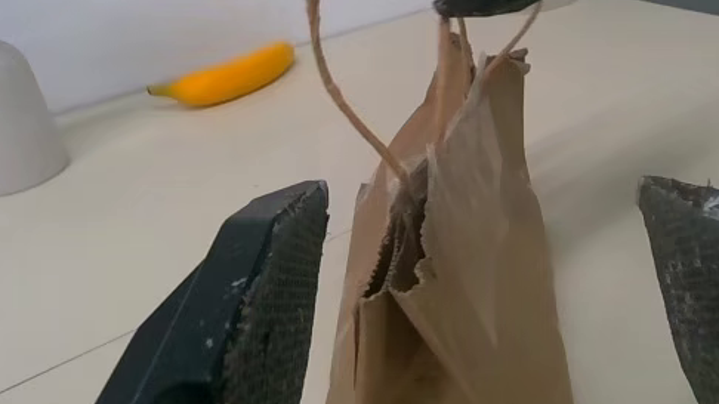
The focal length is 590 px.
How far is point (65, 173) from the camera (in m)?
0.511
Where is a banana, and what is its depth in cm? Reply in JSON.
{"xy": [228, 82], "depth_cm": 60.9}
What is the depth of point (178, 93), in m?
0.601
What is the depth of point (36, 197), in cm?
47.9
